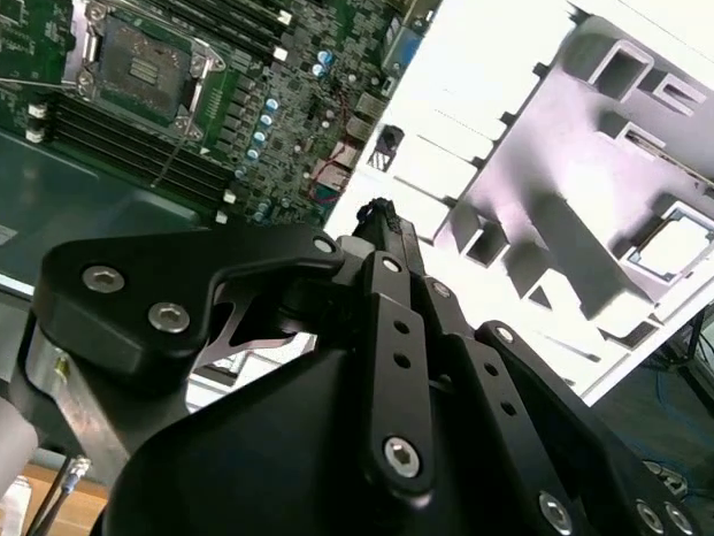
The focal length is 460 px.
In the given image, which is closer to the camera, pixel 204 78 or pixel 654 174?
pixel 204 78

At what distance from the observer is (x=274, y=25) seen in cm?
29.9

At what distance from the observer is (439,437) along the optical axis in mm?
82

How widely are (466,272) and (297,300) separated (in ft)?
1.09

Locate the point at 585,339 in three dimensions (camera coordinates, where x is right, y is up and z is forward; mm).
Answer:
(232, -73, 461)

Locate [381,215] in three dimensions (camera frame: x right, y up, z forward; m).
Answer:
(0.008, 0.018, 0.159)

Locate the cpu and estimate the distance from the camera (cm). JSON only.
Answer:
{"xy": [677, 246], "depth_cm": 37.6}

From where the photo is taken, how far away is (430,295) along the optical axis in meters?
0.12

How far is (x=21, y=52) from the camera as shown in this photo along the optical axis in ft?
1.04

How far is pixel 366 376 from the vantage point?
0.08 meters

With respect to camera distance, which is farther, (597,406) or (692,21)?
(597,406)

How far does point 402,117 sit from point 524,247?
0.835 ft

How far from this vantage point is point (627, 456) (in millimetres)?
93

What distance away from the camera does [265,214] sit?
1.225ft

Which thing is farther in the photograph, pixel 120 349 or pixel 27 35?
pixel 27 35

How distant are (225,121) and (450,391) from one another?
0.29 metres

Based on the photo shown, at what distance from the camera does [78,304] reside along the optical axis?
0.228 ft
